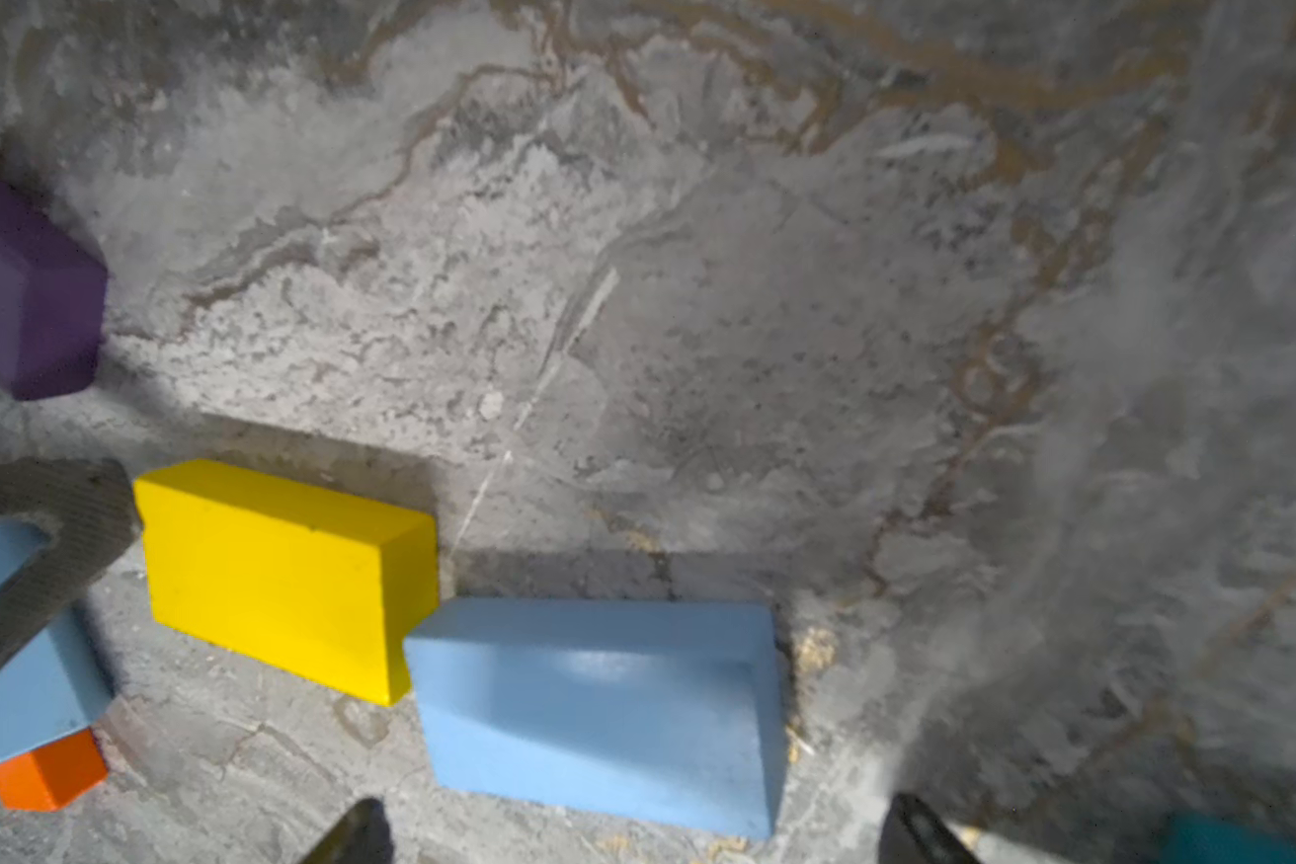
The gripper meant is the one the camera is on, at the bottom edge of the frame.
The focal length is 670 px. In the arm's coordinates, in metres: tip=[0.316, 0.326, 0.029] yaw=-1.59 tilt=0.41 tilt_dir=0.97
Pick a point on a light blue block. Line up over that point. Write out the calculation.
Light blue block: pixel (595, 700)
Going straight down, the gripper lands at: (661, 815)
Error right in the image ≈ -0.011 m
Error up in the image ≈ 0.016 m
Image right, in the arm's axes = (cos(yaw), sin(yaw)) = (cos(-1.59), sin(-1.59)) = (-0.019, -1.000)
Image up, in the arm's axes = (-sin(yaw), cos(yaw)) = (1.000, -0.019)
Move = error right × image right + error up × image up = -0.011 × (-0.019, -1.000) + 0.016 × (1.000, -0.019) = (0.016, 0.011) m
Goal = tip + move = (0.316, 0.326) + (0.016, 0.011) = (0.332, 0.337) m
Length of the move = √(0.016² + 0.011²) = 0.019 m
Lined up already (within 0.02 m)? 0.019 < 0.02, so yes
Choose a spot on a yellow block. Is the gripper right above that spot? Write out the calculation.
Yellow block: pixel (286, 577)
Going straight down, the gripper lands at: (661, 815)
Error right in the image ≈ -0.070 m
Error up in the image ≈ 0.025 m
Image right, in the arm's axes = (cos(yaw), sin(yaw)) = (cos(-1.59), sin(-1.59)) = (-0.019, -1.000)
Image up, in the arm's axes = (-sin(yaw), cos(yaw)) = (1.000, -0.019)
Move = error right × image right + error up × image up = -0.070 × (-0.019, -1.000) + 0.025 × (1.000, -0.019) = (0.026, 0.070) m
Goal = tip + move = (0.316, 0.326) + (0.026, 0.070) = (0.342, 0.396) m
Length of the move = √(0.026² + 0.070²) = 0.075 m
Lined up (within 0.02 m)? 0.075 ≥ 0.02, so no
